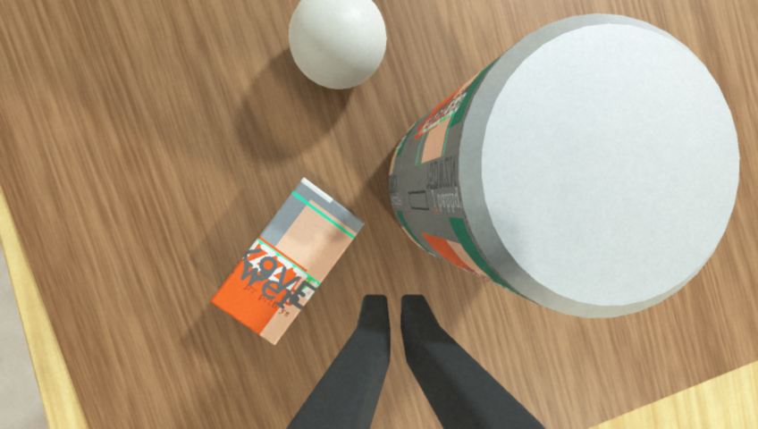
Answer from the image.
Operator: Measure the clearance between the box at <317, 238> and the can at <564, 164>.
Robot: 1.5cm
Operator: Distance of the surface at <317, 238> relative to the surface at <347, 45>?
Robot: 7.6cm
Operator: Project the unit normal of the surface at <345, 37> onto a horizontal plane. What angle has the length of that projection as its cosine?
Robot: 69°
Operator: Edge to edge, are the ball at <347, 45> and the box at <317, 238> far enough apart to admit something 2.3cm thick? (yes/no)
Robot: yes
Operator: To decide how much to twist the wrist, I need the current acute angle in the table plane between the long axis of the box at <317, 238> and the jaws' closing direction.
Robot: 54°
